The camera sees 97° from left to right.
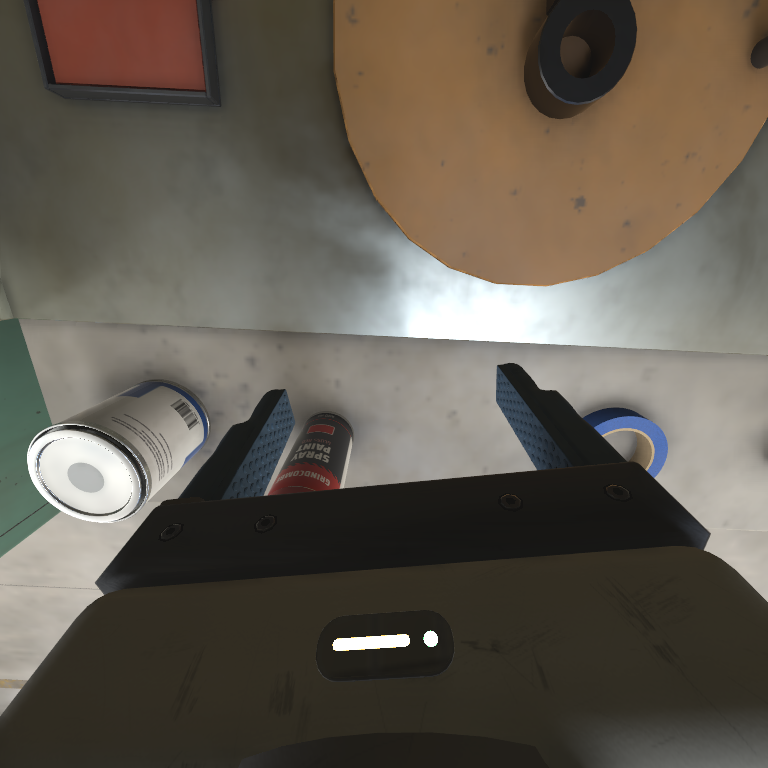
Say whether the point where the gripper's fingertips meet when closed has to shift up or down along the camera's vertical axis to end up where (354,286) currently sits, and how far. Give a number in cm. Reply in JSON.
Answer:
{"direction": "up", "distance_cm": 10.7}

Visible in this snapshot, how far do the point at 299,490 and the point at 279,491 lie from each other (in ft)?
0.06

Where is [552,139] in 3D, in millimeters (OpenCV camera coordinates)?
(148, -214, 295)

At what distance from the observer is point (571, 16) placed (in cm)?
24.4

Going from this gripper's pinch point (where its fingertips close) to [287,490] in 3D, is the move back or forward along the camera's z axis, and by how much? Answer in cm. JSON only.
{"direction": "forward", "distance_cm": 10.5}

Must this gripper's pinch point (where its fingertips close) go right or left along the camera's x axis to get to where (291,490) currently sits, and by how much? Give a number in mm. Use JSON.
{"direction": "left", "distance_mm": 78}

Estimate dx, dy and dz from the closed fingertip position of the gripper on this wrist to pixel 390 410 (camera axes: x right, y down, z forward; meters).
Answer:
(0.004, 0.027, 0.247)

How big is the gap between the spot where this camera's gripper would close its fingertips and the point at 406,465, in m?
0.29

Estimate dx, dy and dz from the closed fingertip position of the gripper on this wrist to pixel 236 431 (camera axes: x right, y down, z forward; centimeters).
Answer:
(-6.1, 1.3, -3.4)

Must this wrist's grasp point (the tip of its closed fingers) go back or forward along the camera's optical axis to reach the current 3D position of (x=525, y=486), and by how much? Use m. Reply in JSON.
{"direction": "back", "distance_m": 0.093}

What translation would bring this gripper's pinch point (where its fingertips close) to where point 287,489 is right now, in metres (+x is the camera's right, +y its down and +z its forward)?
(-0.081, 0.079, 0.107)

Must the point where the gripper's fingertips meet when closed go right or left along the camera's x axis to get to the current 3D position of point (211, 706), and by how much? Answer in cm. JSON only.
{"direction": "left", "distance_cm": 2.6}

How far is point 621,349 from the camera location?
0.38 m

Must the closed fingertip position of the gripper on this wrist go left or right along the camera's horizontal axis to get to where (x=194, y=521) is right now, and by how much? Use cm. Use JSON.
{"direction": "left", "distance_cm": 4.5}

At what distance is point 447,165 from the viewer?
303 millimetres

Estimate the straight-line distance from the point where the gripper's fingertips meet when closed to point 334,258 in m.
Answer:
0.23

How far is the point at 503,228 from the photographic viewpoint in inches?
12.57

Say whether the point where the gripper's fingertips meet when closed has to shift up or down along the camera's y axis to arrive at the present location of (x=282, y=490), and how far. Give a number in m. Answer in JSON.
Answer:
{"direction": "down", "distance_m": 0.080}
